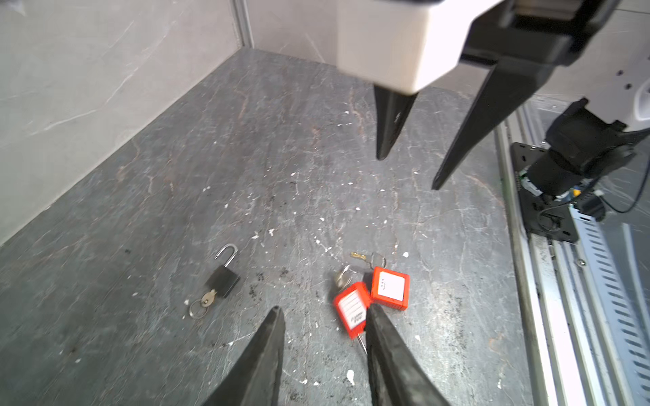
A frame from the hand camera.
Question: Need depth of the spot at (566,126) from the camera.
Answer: 32 centimetres from the camera.

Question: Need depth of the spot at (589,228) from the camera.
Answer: 36 centimetres from the camera.

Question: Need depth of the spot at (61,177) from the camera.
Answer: 38 centimetres from the camera.

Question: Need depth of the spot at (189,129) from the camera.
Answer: 47 centimetres from the camera.

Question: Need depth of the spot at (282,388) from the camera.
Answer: 24 centimetres from the camera.

